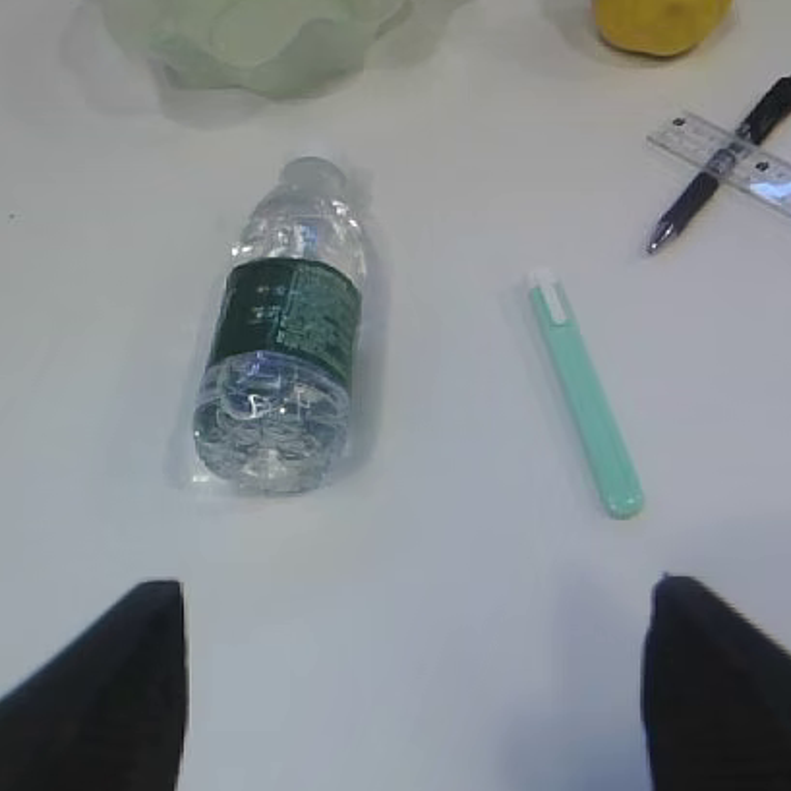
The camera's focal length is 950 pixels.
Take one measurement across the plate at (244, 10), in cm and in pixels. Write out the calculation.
Real size ≈ 15.5 cm
Edges: (111, 30), (383, 30)
Size in pixels = 383 - 111 = 272 px
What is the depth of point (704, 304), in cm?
42.6
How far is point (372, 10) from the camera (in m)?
0.583
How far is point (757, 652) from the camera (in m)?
0.097
